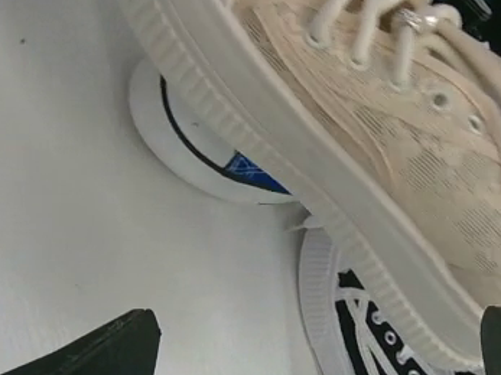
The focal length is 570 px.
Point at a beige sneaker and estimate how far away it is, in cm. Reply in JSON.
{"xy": [316, 58], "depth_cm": 18.9}
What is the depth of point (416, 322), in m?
0.228
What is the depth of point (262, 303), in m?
0.379
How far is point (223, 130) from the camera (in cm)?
20.6
